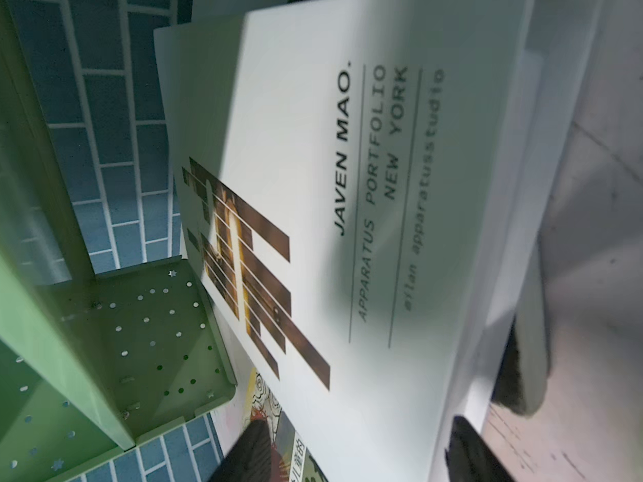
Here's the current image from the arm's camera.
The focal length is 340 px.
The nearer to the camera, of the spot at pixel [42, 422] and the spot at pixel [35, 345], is the spot at pixel [35, 345].
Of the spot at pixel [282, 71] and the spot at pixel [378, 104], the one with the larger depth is the spot at pixel [282, 71].
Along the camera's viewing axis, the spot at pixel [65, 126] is 40.4 cm out.
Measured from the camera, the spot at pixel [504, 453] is 12.3 cm away.
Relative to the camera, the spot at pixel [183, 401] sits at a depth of 43.8 cm.
